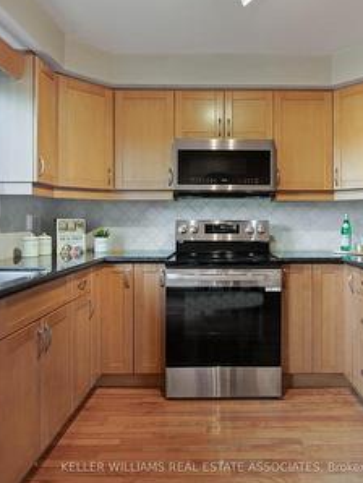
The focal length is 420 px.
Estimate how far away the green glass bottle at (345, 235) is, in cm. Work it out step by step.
Opposite edges: (345, 214), (345, 252)
Physical span ≈ 30.3 cm
Span in pixels = 252 − 214 = 38 px
Distance from the camera = focal length × physical span ÷ span in pixels = 420 × 30.3 ÷ 38 = 334.9 cm
